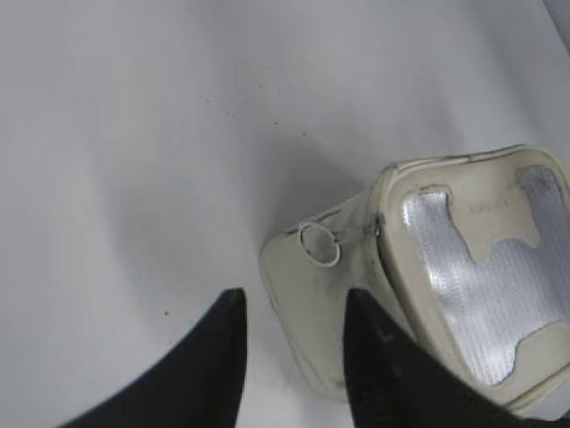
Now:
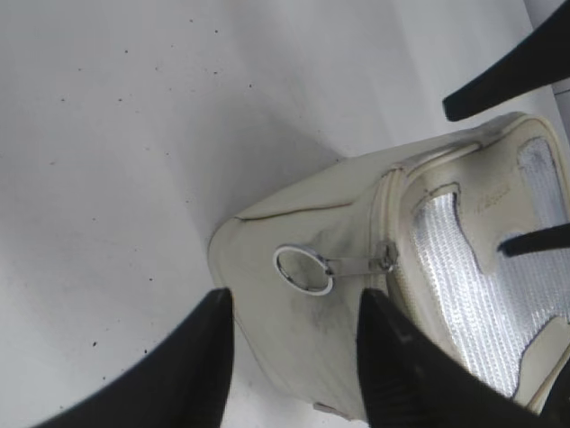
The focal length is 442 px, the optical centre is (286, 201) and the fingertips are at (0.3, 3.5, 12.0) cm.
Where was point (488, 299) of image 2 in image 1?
[479, 286]
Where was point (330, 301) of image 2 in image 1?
[339, 270]
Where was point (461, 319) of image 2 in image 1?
[451, 295]
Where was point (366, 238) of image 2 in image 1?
[364, 213]
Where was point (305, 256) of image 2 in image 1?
[321, 231]
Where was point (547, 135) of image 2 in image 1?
[551, 164]
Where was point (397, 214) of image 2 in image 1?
[387, 195]
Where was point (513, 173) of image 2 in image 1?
[512, 190]
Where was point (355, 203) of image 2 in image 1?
[360, 193]
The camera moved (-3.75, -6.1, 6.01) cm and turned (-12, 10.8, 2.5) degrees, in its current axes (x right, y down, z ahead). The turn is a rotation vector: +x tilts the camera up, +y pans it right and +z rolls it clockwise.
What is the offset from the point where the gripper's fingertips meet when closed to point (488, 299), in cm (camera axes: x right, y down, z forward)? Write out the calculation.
In image 1: (479, 286)
Lens distortion: small
Corrected for the turn = (479, 286) rotated by (12, -10.8, -2.5) degrees = (385, 184)
Shift in y = 184 - 299 = -115 px
Pixels from centre = 184 - 201 = -17 px
Depth = (focal length · move down - pixels from centre · move ahead) / shift = (442 · (-6.1) - (-17) · 6.01) / (-115) = (-2696.2 - (-102.17)) / (-115) = -2594.03 / (-115) = 22.6 cm
Right of the camera = (x - centre x) · depth / focal length = (488 - 286) · 22.6 / 442 = 10.3 cm
Down from the camera = (y - centre y) · depth / focal length = (299 - 201) · 22.6 / 442 = 5.0 cm
From the fingertips = (right, down, depth) - fingertips = (10.3, 5.0, 22.6) - (0.3, 3.5, 12.0) = (10.0, 1.5, 10.6) cm
Would closing now pinch that exact spot? no
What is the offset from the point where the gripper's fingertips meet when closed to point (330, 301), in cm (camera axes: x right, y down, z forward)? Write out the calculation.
In image 1: (339, 270)
Lens distortion: small
Corrected for the turn = (339, 270) rotated by (12, -10.8, -2.5) degrees = (256, 176)
Shift in y = 176 - 301 = -125 px
Pixels from centre = 176 - 201 = -25 px
Depth = (focal length · move down - pixels from centre · move ahead) / shift = (442 · (-6.1) - (-25) · 6.01) / (-125) = (-2696.2 - (-150.25)) / (-125) = -2545.95 / (-125) = 20.4 cm
Right of the camera = (x - centre x) · depth / focal length = (330 - 286) · 20.4 / 442 = 2.0 cm
Down from the camera = (y - centre y) · depth / focal length = (301 - 201) · 20.4 / 442 = 4.6 cm
From the fingertips = (right, down, depth) - fingertips = (2.0, 4.6, 20.4) - (0.3, 3.5, 12.0) = (1.7, 1.1, 8.4) cm
Would closing now pinch that exact spot? no
